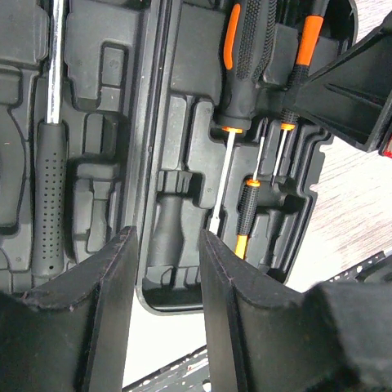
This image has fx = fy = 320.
Teleop check — nudging the hand 100 millimeters forward, would it still be short of the hammer located at (50, 163)?
Answer:
no
What's the forward offset of the small driver located at (247, 214) from the fingertips along the tool axis?
Answer:
72 millimeters
Tell me if the small driver located at (247, 214) is further right than the fingers.
Answer:
yes
I need to line up with the hammer located at (50, 163). How far sideways?
Answer:
73 millimeters left
